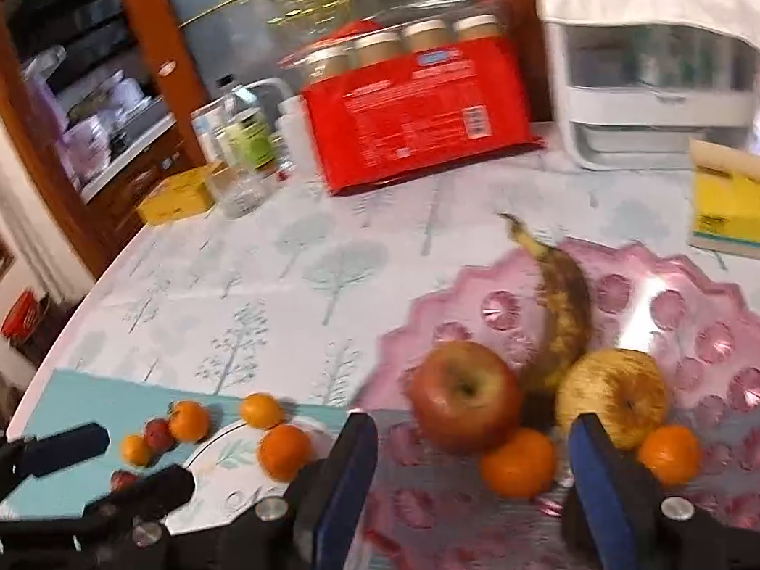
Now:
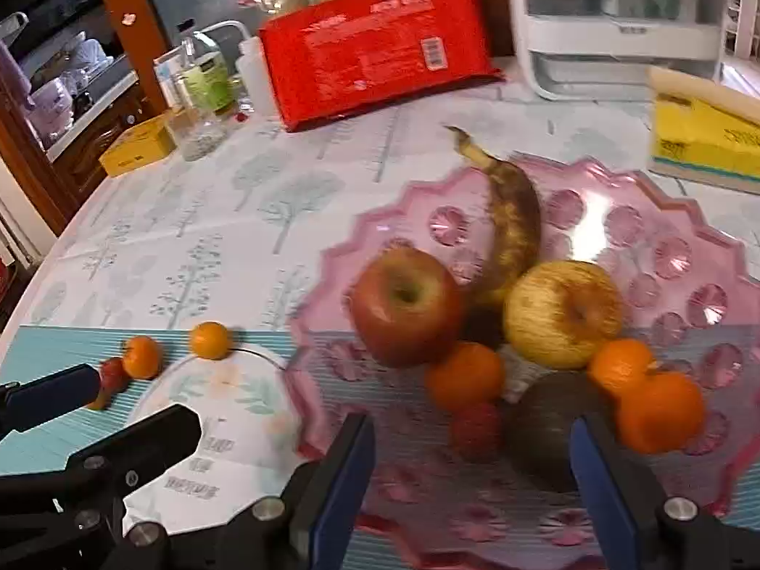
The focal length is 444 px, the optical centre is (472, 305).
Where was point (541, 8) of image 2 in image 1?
[581, 76]
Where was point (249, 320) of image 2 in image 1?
[299, 391]
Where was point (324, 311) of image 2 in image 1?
[382, 395]
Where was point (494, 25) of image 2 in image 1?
[532, 88]
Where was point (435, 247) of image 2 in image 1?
[488, 333]
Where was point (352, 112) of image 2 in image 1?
[396, 179]
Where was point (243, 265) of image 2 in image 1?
[291, 334]
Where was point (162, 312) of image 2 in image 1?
[208, 375]
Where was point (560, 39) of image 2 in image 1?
[601, 110]
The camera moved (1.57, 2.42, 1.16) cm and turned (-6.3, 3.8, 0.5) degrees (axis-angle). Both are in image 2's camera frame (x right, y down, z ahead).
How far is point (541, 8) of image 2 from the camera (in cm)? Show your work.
Same point in image 1: (581, 76)
Lens distortion: too large to triangulate
Depth by eye: about 39.2 cm
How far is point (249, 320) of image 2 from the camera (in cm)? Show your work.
Same point in image 1: (299, 391)
Lens distortion: too large to triangulate
Depth by eye: about 34.0 cm
